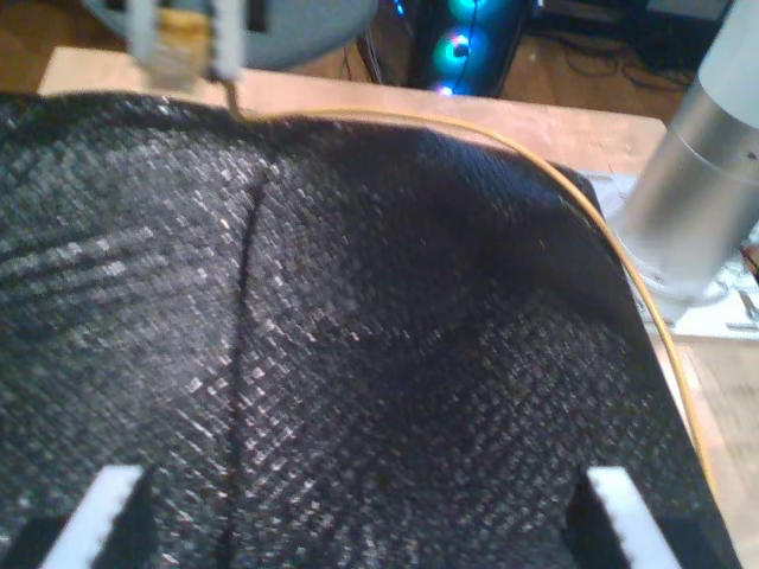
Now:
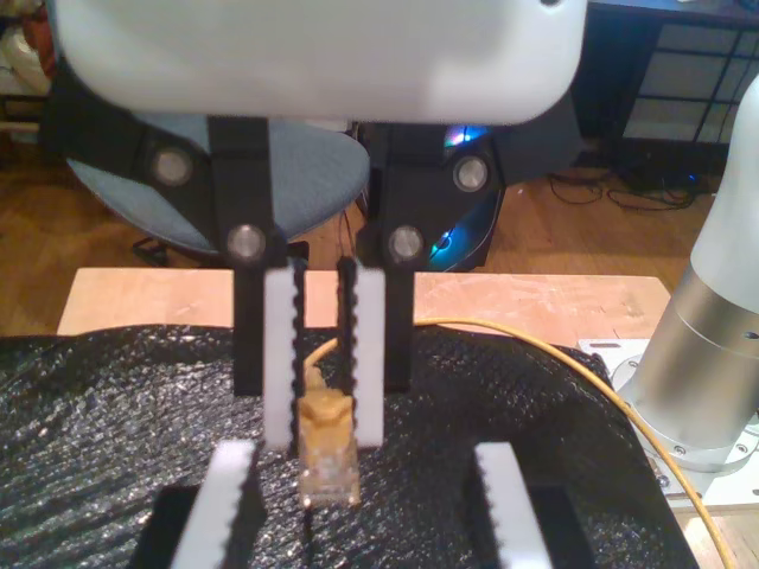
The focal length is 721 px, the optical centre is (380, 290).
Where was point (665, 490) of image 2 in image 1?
[638, 308]
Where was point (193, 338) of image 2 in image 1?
[169, 108]
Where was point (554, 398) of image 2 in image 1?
[538, 207]
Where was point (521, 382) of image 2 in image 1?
[507, 188]
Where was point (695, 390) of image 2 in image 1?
[683, 216]
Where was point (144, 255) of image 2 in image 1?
hidden
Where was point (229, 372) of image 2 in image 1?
[203, 143]
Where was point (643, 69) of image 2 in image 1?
out of view
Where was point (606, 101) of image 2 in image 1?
out of view
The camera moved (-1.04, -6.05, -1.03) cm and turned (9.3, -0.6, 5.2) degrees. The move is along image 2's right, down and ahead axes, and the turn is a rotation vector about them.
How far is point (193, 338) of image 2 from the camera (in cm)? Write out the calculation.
Match in image 1: (169, 108)
Lens distortion: small
Without the rotation = (169, 108) rotated by (-9.3, 0.6, -5.2) degrees = (172, 248)
Parallax in y = 248 - 338 = -90 px
Pixels from centre = 248 - 290 = -42 px
Depth = (focal length * move down - pixels from centre * move ahead) / parallax = (721 * (-6.05) - (-42) * (-1.03)) / (-90) = (-4362.05 - 43.26) / (-90) = -4405.31 / (-90) = 48.9 cm
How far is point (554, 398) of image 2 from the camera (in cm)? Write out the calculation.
Match in image 1: (538, 207)
Lens distortion: small
Without the rotation = (538, 207) rotated by (-9.3, 0.6, -5.2) degrees = (542, 310)
Parallax in y = 310 - 398 = -88 px
Pixels from centre = 310 - 290 = 20 px
Depth = (focal length * move down - pixels from centre * move ahead) / parallax = (721 * (-6.05) - 20 * (-1.03)) / (-88) = (-4362.05 - (-20.6)) / (-88) = -4341.45 / (-88) = 49.3 cm
